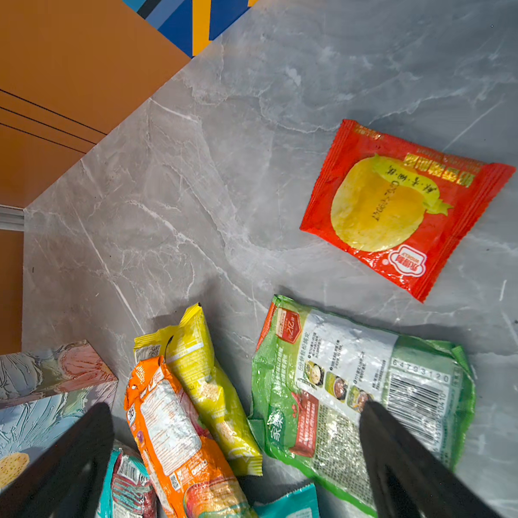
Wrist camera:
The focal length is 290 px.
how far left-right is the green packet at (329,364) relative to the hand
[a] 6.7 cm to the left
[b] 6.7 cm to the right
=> [b] 6.7 cm to the right
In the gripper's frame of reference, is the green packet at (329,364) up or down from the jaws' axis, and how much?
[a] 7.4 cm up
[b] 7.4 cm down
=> [b] 7.4 cm down
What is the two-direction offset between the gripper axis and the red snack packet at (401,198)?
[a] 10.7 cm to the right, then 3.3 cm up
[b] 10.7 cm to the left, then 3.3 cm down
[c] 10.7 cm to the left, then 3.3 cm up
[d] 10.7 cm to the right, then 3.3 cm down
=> [a] 10.7 cm to the right, then 3.3 cm up
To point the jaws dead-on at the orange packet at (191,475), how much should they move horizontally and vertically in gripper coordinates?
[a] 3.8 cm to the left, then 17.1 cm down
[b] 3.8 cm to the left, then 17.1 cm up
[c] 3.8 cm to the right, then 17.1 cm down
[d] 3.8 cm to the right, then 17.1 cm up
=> [a] 3.8 cm to the left, then 17.1 cm down
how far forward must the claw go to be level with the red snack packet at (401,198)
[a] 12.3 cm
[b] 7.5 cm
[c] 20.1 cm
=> [a] 12.3 cm
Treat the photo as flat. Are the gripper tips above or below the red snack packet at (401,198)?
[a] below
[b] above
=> [a] below
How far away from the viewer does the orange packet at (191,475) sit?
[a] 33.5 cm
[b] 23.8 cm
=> [b] 23.8 cm
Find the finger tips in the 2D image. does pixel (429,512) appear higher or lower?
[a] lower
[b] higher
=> [a] lower
